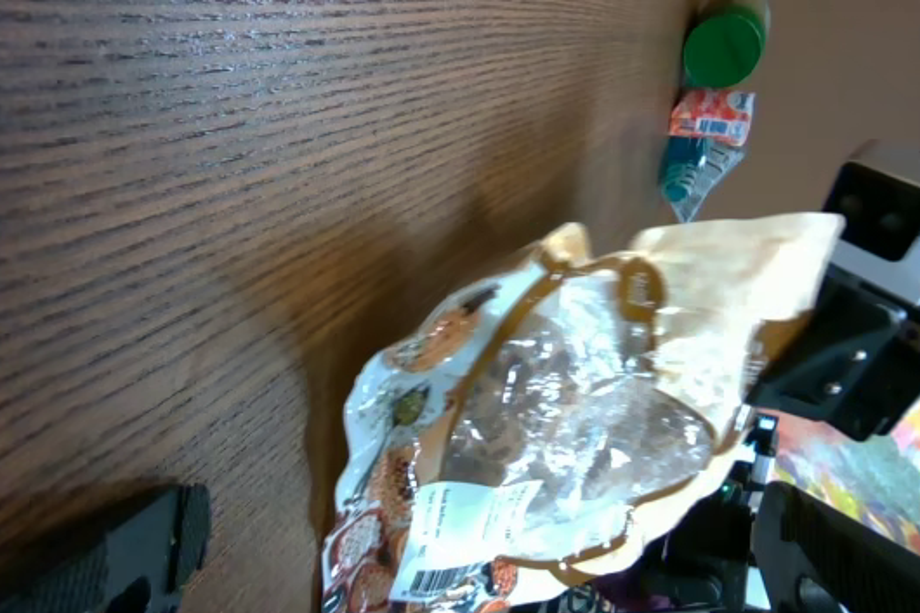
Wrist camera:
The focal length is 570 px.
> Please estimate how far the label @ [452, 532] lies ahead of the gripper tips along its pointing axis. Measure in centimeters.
around 4.1 cm
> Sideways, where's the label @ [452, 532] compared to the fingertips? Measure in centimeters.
0.5 cm left
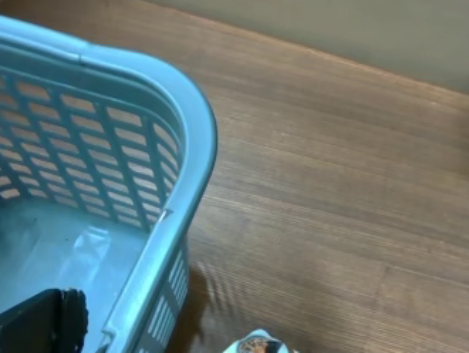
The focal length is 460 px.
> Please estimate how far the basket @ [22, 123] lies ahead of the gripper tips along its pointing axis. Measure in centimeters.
around 27.0 cm
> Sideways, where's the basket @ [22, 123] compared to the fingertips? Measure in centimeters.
22.8 cm left
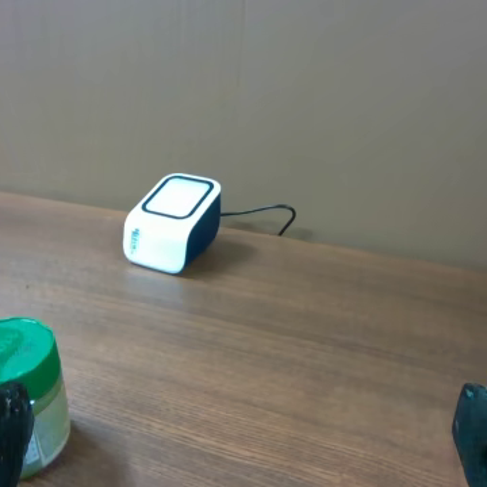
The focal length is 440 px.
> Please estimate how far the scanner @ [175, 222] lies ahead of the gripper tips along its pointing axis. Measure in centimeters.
around 41.2 cm
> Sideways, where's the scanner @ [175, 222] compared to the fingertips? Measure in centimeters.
8.4 cm left
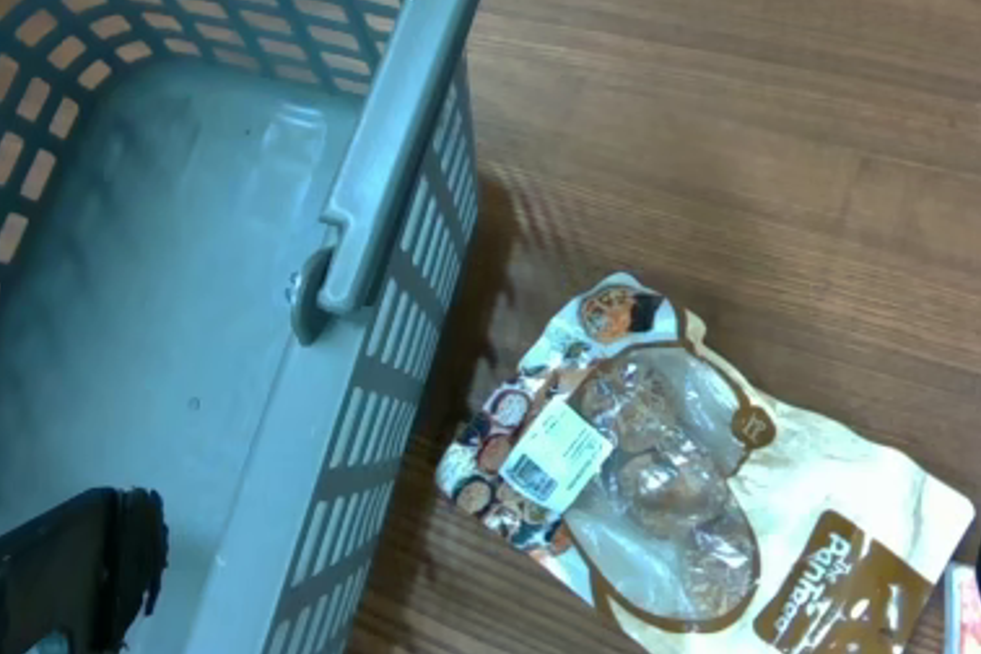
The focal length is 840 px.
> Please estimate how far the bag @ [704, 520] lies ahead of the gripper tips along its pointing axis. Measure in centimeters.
around 23.5 cm
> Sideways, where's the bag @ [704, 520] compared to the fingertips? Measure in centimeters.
6.9 cm right
